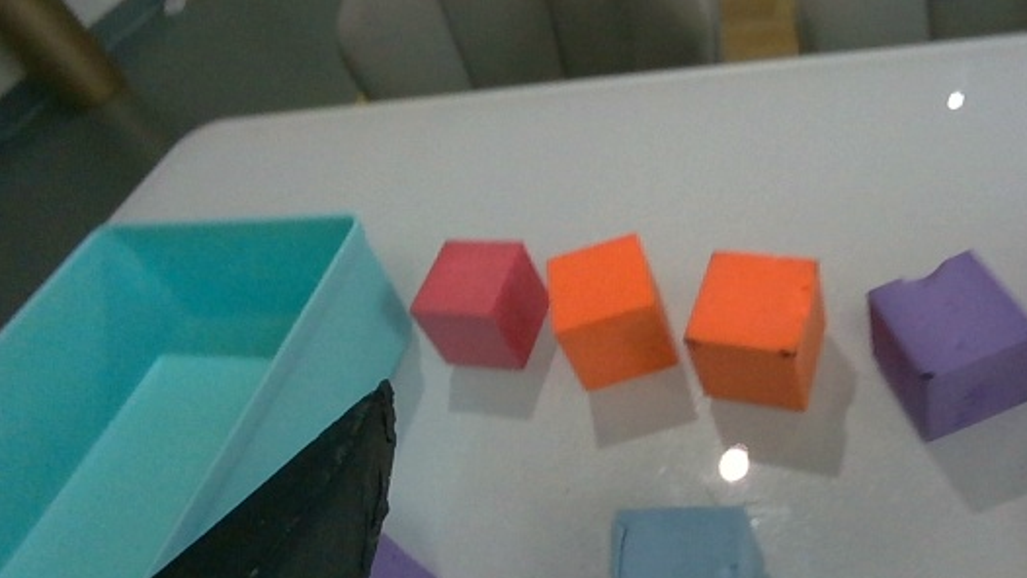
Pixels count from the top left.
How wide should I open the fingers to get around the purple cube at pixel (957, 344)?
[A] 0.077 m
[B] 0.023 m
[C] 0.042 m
[A] 0.077 m
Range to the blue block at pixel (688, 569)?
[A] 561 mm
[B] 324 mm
[B] 324 mm
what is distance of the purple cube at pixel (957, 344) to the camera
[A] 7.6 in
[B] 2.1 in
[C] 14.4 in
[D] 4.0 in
[C] 14.4 in
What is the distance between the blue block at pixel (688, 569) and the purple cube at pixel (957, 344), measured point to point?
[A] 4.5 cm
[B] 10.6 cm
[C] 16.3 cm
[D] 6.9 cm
[C] 16.3 cm
